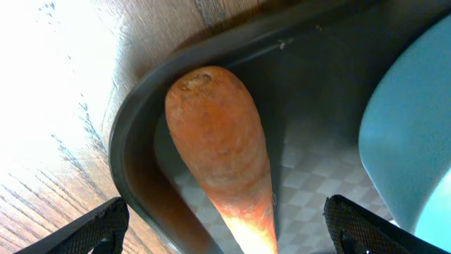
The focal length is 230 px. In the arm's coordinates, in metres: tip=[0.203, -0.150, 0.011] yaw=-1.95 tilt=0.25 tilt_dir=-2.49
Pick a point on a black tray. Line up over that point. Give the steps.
Black tray: at (311, 56)
Going straight down, the gripper lands at: (224, 207)
Gap right in the image ~ 0.037 m
Gap up in the image ~ 0.055 m
Image right, in the arm's axes = (cos(yaw), sin(yaw)) = (cos(-1.95), sin(-1.95)) = (-0.370, -0.929)
Image up, in the arm's axes = (-sin(yaw), cos(yaw)) = (0.929, -0.370)
Move = gap right * image right + gap up * image up = 0.037 * (-0.370, -0.929) + 0.055 * (0.929, -0.370) = (0.037, -0.055) m
Goal = tip + move = (0.203, -0.150) + (0.037, -0.055) = (0.240, -0.205) m
Distance to move = sqrt(0.037**2 + (-0.055)**2) = 0.066 m
Lined up already (within 0.02 m)? 0.066 >= 0.02, so no
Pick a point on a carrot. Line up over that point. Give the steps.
Carrot: at (212, 113)
Going straight down, the gripper lands at: (224, 207)
Gap right in the image ~ -0.003 m
Gap up in the image ~ 0.044 m
Image right, in the arm's axes = (cos(yaw), sin(yaw)) = (cos(-1.95), sin(-1.95)) = (-0.370, -0.929)
Image up, in the arm's axes = (-sin(yaw), cos(yaw)) = (0.929, -0.370)
Move = gap right * image right + gap up * image up = -0.003 * (-0.370, -0.929) + 0.044 * (0.929, -0.370) = (0.042, -0.013) m
Goal = tip + move = (0.203, -0.150) + (0.042, -0.013) = (0.245, -0.163) m
Distance to move = sqrt(0.042**2 + (-0.013)**2) = 0.044 m
Lined up already (within 0.02 m)? 0.044 >= 0.02, so no
